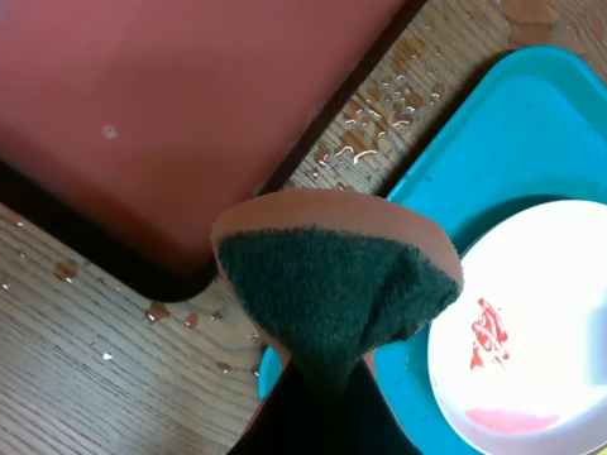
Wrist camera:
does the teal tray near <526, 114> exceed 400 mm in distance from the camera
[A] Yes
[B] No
B
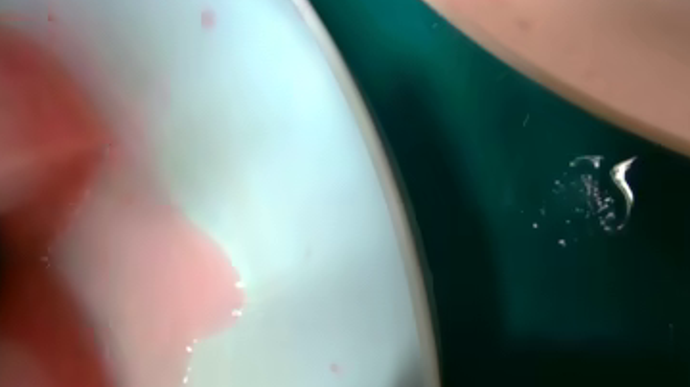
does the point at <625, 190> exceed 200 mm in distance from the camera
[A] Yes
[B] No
B
